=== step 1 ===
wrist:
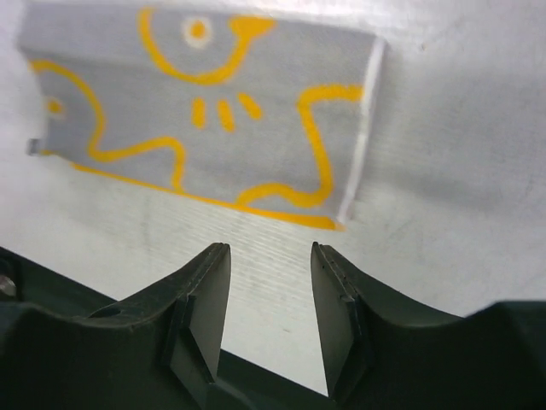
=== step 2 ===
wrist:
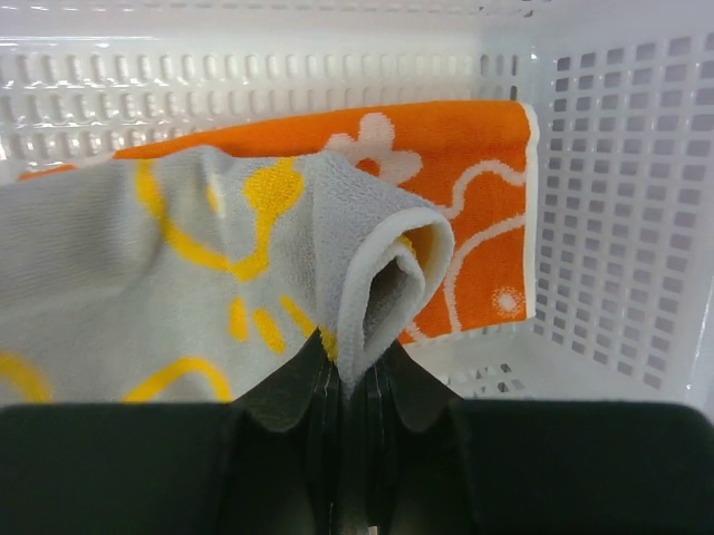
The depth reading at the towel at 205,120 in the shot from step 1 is 9.3 inches.
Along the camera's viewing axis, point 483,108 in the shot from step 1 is 7.1 inches out.
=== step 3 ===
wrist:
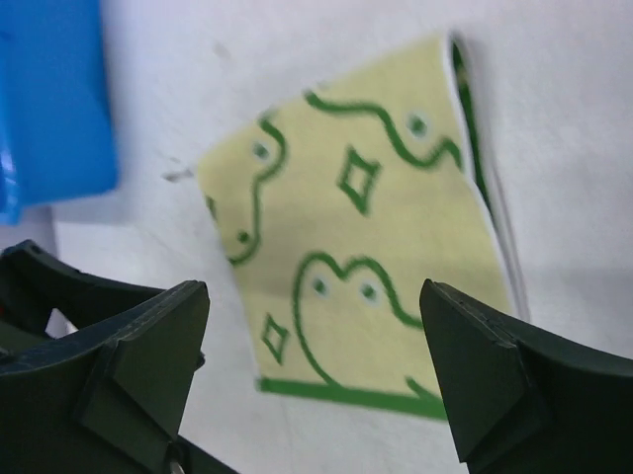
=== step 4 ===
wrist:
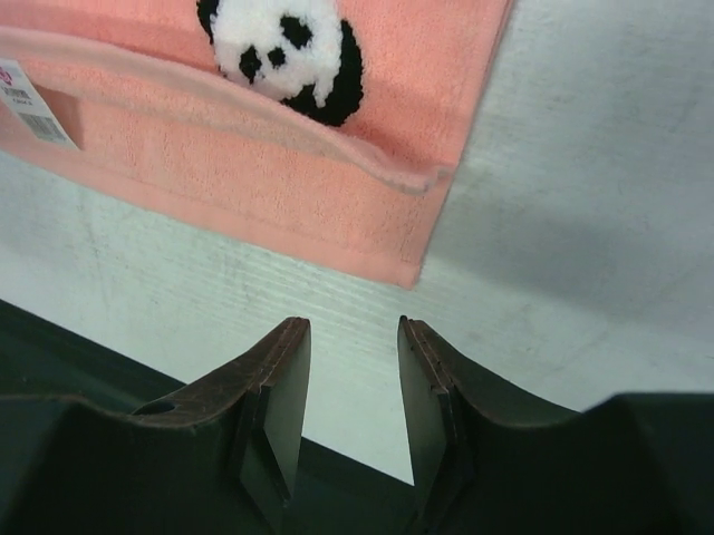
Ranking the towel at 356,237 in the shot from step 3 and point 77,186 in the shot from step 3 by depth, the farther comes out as point 77,186 in the shot from step 3.
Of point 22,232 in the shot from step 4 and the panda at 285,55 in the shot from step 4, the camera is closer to the panda at 285,55 in the shot from step 4.
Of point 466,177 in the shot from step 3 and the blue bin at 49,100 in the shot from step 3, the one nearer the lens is point 466,177 in the shot from step 3.
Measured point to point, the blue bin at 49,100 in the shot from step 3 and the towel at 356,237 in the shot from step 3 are 14.8 inches apart.
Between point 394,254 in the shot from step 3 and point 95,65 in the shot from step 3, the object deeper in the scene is point 95,65 in the shot from step 3.
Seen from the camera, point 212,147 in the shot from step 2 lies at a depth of 7.5 inches.
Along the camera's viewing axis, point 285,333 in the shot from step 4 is 4.8 inches out.
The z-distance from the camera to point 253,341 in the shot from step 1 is 12.0 inches.
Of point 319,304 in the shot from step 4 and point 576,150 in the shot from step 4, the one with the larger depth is point 319,304 in the shot from step 4.
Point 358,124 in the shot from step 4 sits 6.8 inches from the camera.
